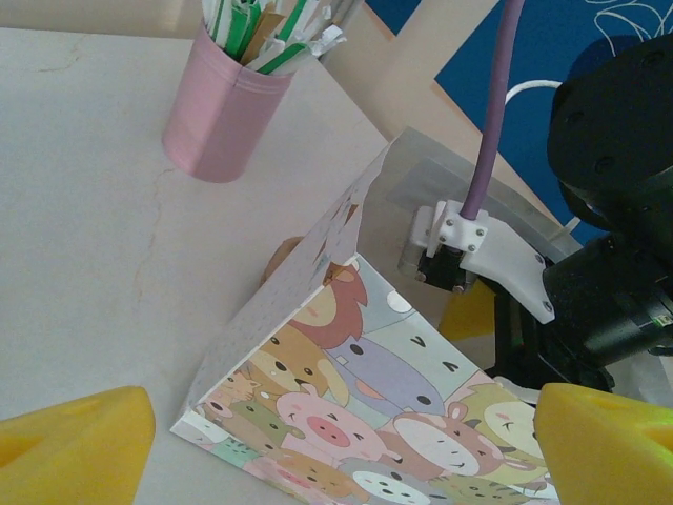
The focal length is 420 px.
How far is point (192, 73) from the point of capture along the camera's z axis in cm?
40.8

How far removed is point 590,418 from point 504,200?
0.621 ft

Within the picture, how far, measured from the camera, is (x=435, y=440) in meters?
0.20

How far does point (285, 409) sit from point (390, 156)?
154 millimetres

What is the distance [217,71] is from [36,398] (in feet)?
1.01

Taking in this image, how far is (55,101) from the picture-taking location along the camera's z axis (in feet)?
1.44

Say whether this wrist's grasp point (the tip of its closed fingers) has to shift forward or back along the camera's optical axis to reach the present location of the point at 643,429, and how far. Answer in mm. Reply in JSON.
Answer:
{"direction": "back", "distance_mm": 25}

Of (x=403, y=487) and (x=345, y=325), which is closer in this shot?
(x=345, y=325)

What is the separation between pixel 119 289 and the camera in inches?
14.36

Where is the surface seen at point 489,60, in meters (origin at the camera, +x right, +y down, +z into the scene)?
(0.254, -0.318, 0.683)

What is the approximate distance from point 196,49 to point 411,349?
0.37 meters

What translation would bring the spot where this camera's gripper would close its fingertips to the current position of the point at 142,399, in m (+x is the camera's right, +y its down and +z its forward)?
(-0.044, -0.002, -0.003)

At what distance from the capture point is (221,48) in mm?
382

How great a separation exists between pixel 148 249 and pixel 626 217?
385 mm

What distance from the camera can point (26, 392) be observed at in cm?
29.0

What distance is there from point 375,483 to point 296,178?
415 millimetres

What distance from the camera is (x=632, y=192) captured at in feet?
0.41

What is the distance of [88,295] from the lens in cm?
34.9

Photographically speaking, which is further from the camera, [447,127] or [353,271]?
[447,127]

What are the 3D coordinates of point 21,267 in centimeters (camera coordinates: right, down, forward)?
(-25.7, 1.3, 33.3)

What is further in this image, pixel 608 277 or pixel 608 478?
pixel 608 277

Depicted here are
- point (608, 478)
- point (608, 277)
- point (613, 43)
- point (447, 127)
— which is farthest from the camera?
point (447, 127)

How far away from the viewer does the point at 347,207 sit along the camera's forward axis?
0.19m

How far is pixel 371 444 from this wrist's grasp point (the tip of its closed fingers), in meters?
0.15

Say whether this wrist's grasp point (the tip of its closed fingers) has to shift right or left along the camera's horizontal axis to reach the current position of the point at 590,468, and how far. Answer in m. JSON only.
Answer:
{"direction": "right", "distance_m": 0.045}

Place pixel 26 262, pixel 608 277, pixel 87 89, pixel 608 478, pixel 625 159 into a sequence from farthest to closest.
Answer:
pixel 87 89
pixel 26 262
pixel 608 277
pixel 625 159
pixel 608 478

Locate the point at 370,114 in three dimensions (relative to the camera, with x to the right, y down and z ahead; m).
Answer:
(0.069, -0.283, 0.849)
